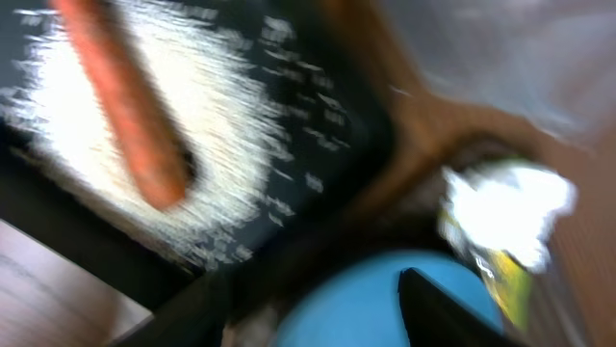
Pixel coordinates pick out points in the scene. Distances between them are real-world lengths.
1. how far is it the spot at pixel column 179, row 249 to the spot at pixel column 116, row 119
roughly 9.7 centimeters
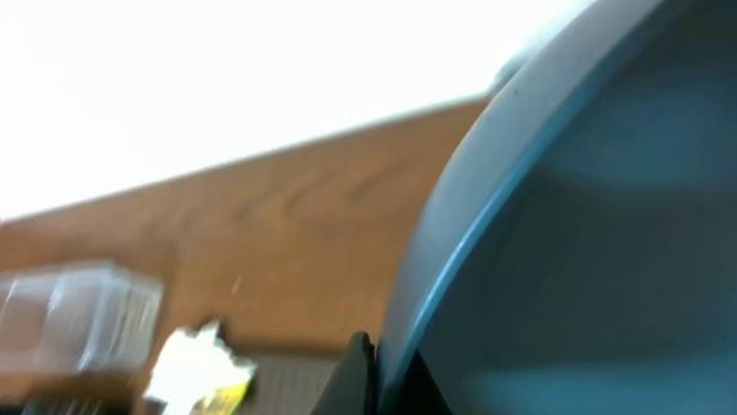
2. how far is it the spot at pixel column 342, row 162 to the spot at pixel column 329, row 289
roughly 17.6 centimeters
